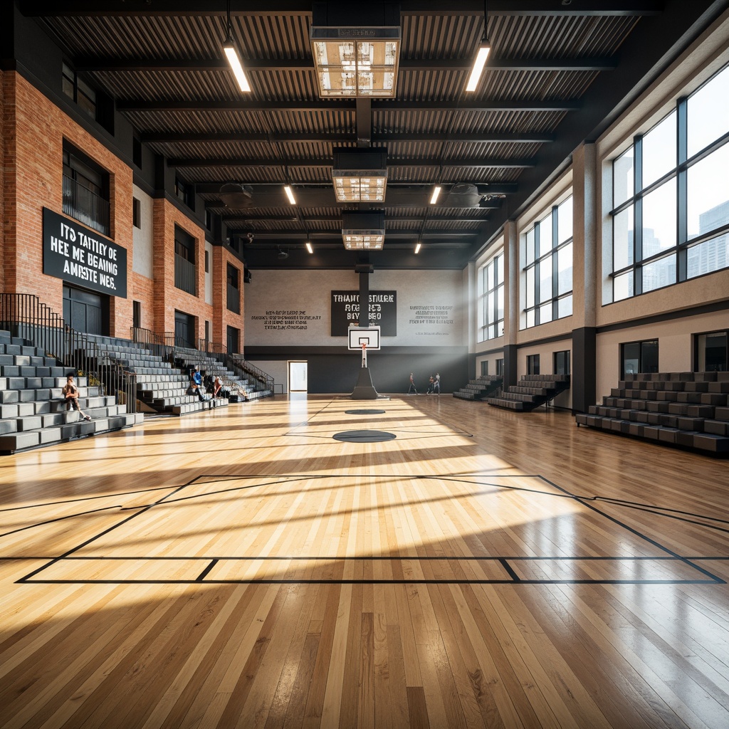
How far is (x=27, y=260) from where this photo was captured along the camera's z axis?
8891mm

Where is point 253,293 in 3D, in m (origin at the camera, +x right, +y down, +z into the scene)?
(-5.85, -3.74, 23.47)

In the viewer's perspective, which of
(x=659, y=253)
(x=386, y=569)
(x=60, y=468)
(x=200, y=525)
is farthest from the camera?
(x=659, y=253)

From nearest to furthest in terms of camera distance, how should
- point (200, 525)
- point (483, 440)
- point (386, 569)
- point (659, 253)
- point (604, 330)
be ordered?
point (386, 569), point (200, 525), point (483, 440), point (659, 253), point (604, 330)

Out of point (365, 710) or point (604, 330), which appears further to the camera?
point (604, 330)

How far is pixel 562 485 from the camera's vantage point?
15.0ft

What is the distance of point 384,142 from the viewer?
40.5ft

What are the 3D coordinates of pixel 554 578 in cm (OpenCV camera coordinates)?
(107, 121, 251)

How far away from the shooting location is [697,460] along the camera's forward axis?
583cm

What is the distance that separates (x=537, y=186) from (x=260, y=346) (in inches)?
603

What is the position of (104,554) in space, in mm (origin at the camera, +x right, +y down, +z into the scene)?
(-1654, 1210, 2822)

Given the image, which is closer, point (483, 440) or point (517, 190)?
point (483, 440)

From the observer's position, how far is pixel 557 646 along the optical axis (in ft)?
6.23

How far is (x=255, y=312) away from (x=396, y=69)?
1741 cm

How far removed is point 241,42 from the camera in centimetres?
877

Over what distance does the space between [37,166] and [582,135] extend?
12201 mm

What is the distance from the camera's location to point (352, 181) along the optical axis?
469 inches

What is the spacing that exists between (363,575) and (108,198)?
42.0ft

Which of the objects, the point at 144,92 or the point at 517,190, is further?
the point at 517,190

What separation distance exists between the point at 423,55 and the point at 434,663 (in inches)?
421

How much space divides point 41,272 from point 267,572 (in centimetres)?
962

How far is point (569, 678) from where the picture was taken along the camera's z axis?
1.71 m

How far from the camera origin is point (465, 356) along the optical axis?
2369 cm
